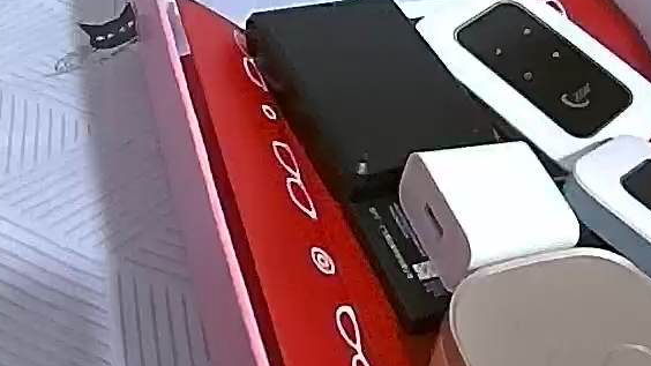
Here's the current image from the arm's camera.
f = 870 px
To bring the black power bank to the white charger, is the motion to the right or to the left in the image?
right
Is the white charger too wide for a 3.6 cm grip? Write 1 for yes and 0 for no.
1
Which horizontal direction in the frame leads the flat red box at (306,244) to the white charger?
right
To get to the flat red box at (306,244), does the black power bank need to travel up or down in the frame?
down
